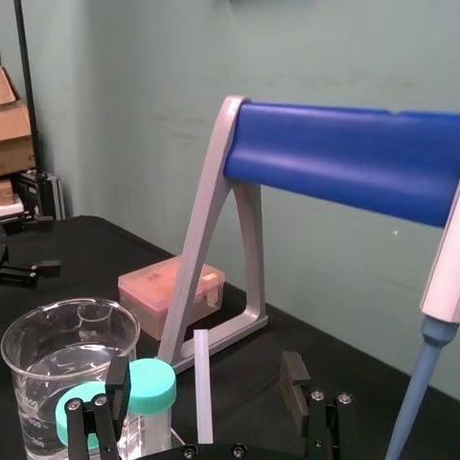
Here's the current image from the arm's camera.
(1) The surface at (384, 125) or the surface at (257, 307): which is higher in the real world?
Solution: the surface at (384, 125)
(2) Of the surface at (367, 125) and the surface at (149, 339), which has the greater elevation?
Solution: the surface at (367, 125)
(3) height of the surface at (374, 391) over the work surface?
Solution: 0.0 cm
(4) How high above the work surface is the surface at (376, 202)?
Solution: 21.1 cm
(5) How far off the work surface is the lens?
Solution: 28.4 cm
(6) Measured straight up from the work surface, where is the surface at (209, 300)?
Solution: 2.1 cm
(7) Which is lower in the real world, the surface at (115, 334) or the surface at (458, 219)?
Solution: the surface at (115, 334)
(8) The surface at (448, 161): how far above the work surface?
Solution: 24.3 cm
